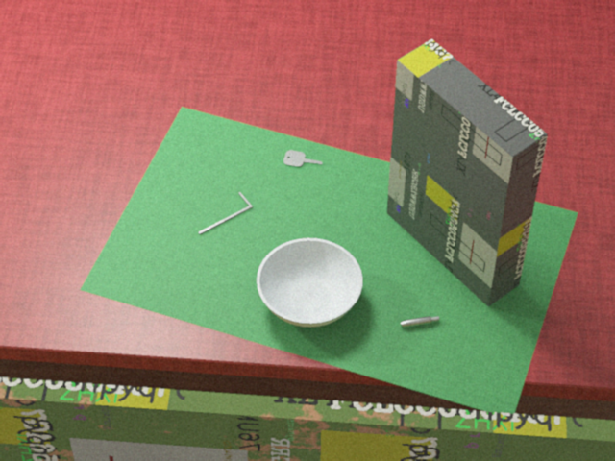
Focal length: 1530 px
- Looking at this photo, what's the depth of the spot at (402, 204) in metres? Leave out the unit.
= 1.97
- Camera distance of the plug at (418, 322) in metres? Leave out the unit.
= 1.90
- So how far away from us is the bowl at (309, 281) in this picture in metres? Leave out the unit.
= 1.94
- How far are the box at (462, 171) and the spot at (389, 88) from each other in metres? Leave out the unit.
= 0.39
